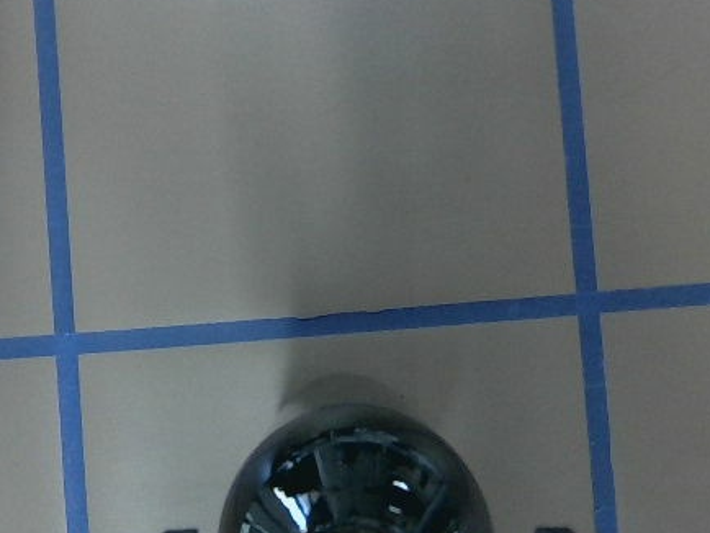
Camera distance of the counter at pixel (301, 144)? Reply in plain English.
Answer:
The photo places the counter at pixel (301, 144) at a depth of 35.1 cm.
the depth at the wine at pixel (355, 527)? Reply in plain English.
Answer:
From where the picture was taken, the wine at pixel (355, 527) is about 18.5 cm away.
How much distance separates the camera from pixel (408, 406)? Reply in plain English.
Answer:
Pixel (408, 406) appears at a camera distance of 34.6 cm.
